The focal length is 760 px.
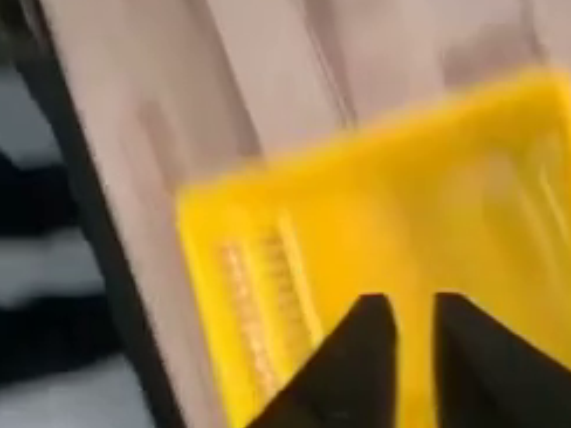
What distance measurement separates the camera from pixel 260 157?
34.7cm

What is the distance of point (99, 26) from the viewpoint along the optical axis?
15.49 inches

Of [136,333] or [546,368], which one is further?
[136,333]

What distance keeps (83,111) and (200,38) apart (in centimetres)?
8.3

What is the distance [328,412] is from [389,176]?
242 mm

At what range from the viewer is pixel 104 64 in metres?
0.39

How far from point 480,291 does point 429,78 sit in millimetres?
87

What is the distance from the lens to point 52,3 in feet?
1.35

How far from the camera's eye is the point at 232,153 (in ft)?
1.16

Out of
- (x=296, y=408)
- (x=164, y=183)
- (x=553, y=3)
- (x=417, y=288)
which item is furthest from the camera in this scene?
(x=164, y=183)

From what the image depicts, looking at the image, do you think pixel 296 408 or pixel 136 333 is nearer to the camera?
pixel 296 408

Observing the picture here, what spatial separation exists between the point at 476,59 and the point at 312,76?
0.07 m

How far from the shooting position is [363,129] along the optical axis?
1.044 feet

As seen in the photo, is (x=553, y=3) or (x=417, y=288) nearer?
(x=553, y=3)

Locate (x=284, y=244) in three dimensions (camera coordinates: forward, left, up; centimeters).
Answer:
(33.9, 0.0, -1.3)

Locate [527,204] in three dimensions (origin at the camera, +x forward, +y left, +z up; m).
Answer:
(0.282, -0.092, 0.004)

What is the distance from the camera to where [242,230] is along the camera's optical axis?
1.090 ft

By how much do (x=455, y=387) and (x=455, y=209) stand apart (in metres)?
0.22

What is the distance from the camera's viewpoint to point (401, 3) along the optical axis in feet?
1.00

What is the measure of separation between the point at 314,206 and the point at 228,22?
9.6 centimetres

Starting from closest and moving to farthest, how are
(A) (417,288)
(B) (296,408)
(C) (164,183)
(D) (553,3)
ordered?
(B) (296,408)
(D) (553,3)
(A) (417,288)
(C) (164,183)

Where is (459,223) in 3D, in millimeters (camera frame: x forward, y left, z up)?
(297, -69, -4)

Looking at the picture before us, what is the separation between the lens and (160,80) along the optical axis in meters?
0.38
